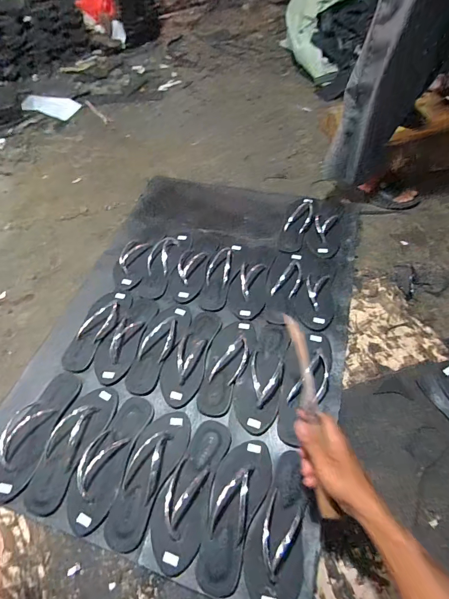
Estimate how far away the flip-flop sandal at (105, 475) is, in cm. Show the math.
Edges: (135, 398), (72, 532)
Actual size ~ 28.6 cm
Size in the image = sqrt((135 - 72)**2 + (532 - 398)**2) = 148 px
Focal length ~ 340 px
Depth = focal length * actual size / size in the image = 340 * 28.6 / 148 = 65.7 cm
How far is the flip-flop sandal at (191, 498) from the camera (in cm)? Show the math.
Edges: (211, 420), (165, 576)
Actual size ~ 29.4 cm
Size in the image = sqrt((211 - 165)**2 + (576 - 420)**2) = 163 px
Depth = focal length * actual size / size in the image = 340 * 29.4 / 163 = 61.3 cm
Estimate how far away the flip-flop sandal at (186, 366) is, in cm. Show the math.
Edges: (205, 313), (171, 407)
Actual size ~ 22.9 cm
Size in the image = sqrt((205 - 171)**2 + (407 - 313)**2) = 100 px
Depth = focal length * actual size / size in the image = 340 * 22.9 / 100 = 77.9 cm
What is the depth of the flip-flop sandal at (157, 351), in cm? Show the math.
Edges: (179, 306), (130, 393)
Actual size ~ 23.4 cm
Size in the image = sqrt((179 - 130)**2 + (393 - 306)**2) = 100 px
Depth = focal length * actual size / size in the image = 340 * 23.4 / 100 = 79.6 cm
